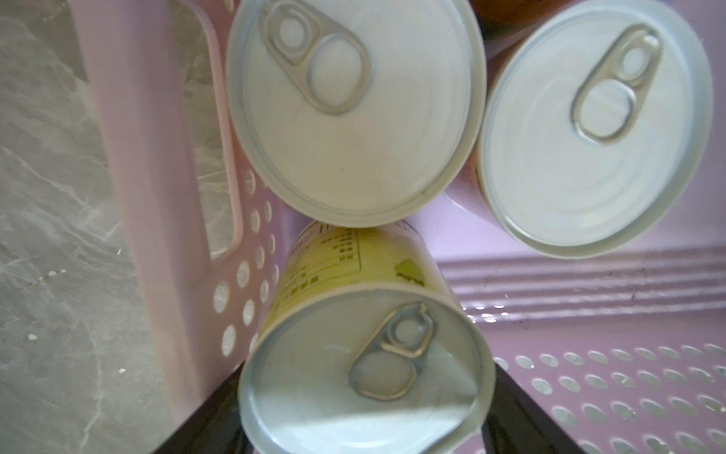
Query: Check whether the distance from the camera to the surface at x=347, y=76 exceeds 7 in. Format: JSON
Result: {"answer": false}
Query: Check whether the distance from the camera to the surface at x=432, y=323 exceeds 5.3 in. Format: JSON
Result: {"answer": false}
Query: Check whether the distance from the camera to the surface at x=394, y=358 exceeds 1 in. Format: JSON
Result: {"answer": true}
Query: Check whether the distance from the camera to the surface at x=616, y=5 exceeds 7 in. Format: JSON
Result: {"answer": false}
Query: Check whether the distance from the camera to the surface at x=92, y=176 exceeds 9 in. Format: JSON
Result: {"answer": false}
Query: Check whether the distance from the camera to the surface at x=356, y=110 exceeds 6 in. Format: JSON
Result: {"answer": false}
